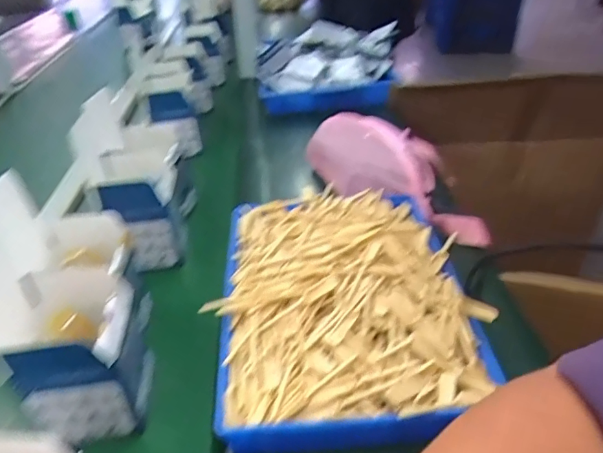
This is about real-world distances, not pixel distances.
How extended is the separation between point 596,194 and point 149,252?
1.253 meters

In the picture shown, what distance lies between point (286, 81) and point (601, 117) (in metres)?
0.677

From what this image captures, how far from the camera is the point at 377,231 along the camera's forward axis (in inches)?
20.00

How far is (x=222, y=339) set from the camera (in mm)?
452

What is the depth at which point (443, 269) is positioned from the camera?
505mm

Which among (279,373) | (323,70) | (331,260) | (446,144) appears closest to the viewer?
(279,373)

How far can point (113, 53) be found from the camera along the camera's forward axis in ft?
4.853

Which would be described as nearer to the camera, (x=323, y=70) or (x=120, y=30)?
(x=323, y=70)

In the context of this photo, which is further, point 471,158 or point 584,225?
point 584,225

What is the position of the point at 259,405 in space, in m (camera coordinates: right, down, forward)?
(-0.034, 0.145, 0.395)

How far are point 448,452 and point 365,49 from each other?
89.8 cm

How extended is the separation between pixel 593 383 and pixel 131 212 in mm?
477

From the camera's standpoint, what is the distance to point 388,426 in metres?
0.378

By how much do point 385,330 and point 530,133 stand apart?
0.801 meters

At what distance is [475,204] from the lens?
129.0 cm

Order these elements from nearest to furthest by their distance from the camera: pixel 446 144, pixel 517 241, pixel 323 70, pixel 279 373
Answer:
pixel 279 373 < pixel 323 70 < pixel 446 144 < pixel 517 241

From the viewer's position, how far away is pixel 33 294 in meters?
0.424

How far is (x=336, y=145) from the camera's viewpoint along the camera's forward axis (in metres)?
0.723

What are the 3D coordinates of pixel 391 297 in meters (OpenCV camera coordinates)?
(0.085, 0.067, 0.461)

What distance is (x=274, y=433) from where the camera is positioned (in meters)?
0.371

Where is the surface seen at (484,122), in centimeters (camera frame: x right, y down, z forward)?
(38.1, -21.7, 101.4)

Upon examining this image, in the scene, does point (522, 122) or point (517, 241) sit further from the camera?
point (517, 241)

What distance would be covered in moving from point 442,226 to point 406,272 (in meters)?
0.146
